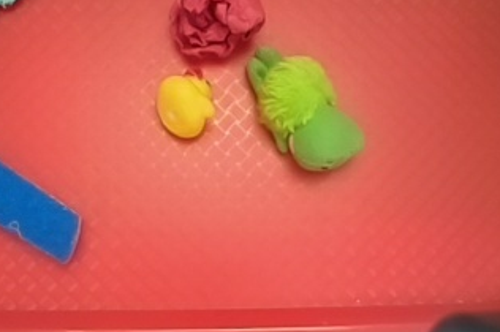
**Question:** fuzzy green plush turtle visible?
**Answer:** yep

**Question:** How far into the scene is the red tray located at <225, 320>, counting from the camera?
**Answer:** 0.276 meters

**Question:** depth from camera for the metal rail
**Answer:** can't see any metal rail

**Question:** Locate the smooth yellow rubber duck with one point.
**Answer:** <185, 105>

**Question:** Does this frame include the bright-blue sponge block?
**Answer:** yep

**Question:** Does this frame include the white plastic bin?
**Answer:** nope

